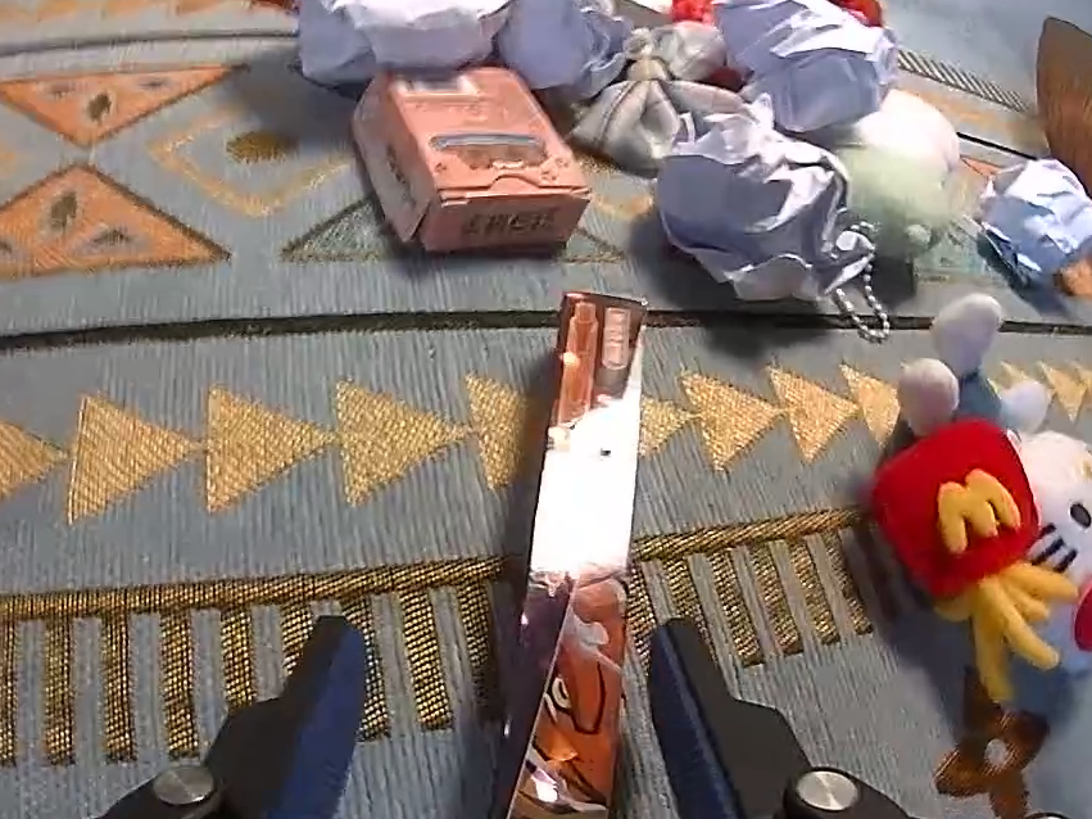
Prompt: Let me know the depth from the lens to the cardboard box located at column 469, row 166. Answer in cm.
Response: It's about 17.9 cm away.

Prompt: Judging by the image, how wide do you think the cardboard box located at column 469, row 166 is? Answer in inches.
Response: I'd put it at 2.1 in.

